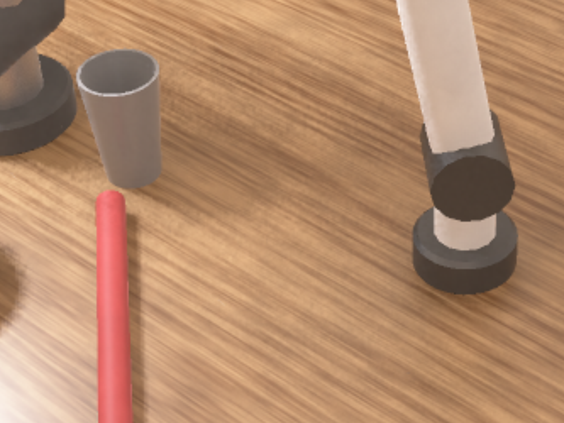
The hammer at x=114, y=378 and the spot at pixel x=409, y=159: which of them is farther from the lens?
spot at pixel x=409, y=159

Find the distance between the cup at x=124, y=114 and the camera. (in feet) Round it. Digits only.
4

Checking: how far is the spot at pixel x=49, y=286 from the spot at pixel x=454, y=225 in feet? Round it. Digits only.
1

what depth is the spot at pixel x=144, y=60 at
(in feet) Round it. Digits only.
4

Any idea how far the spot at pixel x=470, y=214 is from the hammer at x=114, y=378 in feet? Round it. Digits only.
1

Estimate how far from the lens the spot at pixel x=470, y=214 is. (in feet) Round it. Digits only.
4

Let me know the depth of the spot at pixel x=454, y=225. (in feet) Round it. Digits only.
4

